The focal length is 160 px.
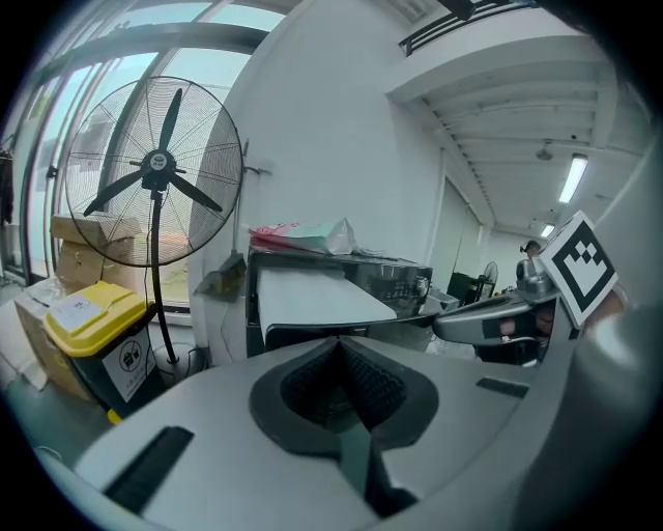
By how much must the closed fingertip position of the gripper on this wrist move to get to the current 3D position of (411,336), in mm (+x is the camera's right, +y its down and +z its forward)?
(75, 24, 37)

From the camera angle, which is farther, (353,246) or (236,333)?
(236,333)

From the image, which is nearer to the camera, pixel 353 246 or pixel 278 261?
pixel 278 261

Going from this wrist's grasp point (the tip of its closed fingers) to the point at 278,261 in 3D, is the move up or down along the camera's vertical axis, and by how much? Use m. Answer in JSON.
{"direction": "up", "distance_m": 0.056}

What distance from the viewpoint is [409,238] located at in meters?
1.594

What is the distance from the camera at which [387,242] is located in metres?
1.419

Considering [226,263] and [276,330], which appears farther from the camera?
[226,263]

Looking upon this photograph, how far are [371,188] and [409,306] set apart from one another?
1046 mm

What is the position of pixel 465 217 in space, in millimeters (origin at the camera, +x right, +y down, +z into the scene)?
(2950, -1030, 2807)

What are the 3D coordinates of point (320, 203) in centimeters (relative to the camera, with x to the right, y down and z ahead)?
(-8.6, -40.0, 100.7)

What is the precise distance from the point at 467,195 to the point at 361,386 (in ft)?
12.885

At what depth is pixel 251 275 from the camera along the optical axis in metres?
0.238

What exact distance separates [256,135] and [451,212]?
305.7cm

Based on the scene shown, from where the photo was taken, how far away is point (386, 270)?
0.359 metres

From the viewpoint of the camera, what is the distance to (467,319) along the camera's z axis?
115mm

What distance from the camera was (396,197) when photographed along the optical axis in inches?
53.06

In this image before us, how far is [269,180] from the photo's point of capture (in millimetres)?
816

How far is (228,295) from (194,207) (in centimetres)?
47.3

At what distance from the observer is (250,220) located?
0.818 meters

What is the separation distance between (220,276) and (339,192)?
2.972 feet

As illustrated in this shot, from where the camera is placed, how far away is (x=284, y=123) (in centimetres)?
74.6

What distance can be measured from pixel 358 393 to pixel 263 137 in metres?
1.117

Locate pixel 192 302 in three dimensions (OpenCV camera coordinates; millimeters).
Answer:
(-823, 227, 716)

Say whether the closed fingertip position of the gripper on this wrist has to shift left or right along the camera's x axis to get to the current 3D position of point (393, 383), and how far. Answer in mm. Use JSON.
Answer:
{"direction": "right", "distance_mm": 20}

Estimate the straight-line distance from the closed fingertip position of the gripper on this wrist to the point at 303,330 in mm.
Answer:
31

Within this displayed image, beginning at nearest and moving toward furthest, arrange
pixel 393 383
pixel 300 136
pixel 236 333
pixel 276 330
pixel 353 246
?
pixel 393 383
pixel 276 330
pixel 353 246
pixel 236 333
pixel 300 136

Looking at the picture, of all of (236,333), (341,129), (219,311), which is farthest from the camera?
(341,129)
